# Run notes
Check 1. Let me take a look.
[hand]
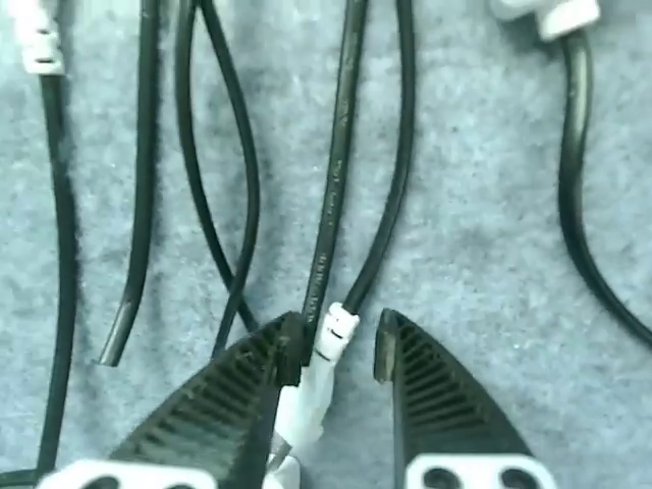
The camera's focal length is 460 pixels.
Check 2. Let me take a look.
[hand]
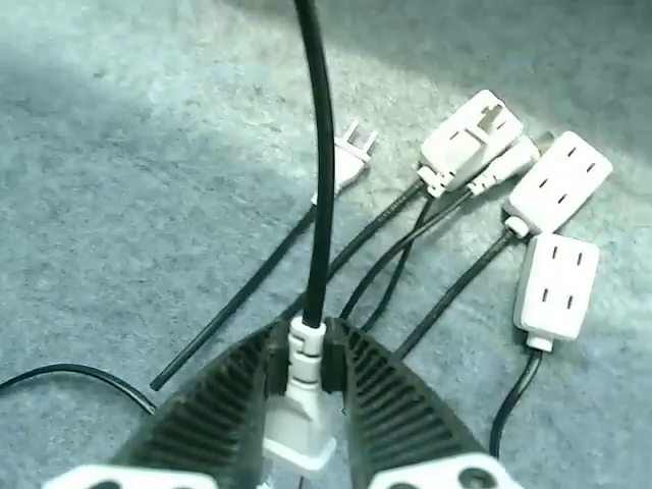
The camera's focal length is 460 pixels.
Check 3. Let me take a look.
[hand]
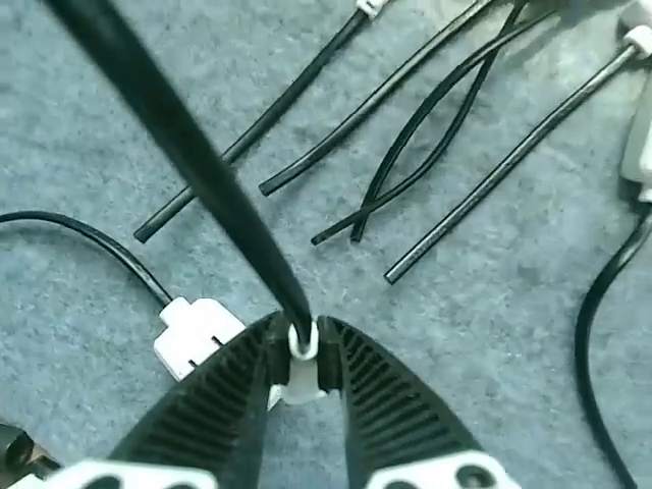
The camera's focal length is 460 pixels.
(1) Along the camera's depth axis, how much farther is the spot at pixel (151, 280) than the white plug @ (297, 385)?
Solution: 7 centimetres.
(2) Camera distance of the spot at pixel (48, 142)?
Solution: 20 centimetres.
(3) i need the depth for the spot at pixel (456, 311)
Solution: 18 centimetres.
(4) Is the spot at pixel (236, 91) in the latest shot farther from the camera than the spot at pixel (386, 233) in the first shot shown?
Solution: Yes.
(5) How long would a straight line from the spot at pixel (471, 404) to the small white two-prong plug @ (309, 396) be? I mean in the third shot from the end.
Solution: 5 centimetres.
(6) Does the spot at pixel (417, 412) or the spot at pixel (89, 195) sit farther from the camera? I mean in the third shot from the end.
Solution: The spot at pixel (89, 195).
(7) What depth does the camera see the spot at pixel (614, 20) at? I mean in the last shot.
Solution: 18 centimetres.
